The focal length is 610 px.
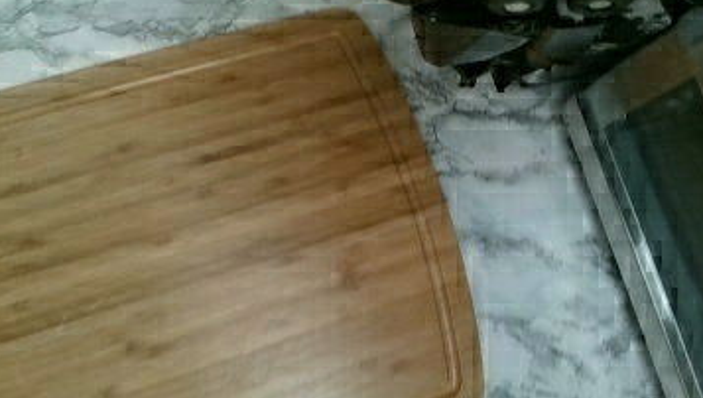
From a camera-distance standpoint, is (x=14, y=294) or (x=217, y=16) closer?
(x=14, y=294)

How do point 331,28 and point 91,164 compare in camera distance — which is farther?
point 331,28

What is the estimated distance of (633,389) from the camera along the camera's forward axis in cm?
42.1

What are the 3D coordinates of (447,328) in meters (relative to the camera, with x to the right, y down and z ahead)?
(0.064, 0.086, 0.403)

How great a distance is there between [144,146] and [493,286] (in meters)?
0.26

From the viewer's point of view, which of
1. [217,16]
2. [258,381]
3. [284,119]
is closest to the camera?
[258,381]

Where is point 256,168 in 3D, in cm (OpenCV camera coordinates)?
(-6.4, -2.1, 41.4)

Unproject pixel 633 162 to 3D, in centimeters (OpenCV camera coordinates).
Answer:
(18.4, -2.4, 39.0)

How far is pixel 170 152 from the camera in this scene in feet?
1.35

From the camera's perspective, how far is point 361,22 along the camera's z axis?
43.9 cm

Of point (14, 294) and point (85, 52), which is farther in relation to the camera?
point (85, 52)

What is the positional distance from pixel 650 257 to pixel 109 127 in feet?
1.20

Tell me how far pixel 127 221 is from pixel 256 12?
0.585 ft

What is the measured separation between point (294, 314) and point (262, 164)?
102 mm

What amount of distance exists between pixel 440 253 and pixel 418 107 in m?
0.11

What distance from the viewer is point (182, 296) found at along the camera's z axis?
1.299 ft

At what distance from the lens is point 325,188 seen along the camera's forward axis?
41.5 cm

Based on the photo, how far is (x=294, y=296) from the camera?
400 millimetres

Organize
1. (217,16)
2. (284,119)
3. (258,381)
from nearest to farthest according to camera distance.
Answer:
1. (258,381)
2. (284,119)
3. (217,16)

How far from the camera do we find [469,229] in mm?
434

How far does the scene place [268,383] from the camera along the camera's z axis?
390mm

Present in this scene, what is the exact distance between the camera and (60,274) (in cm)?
39.4

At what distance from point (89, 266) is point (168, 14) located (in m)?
0.19
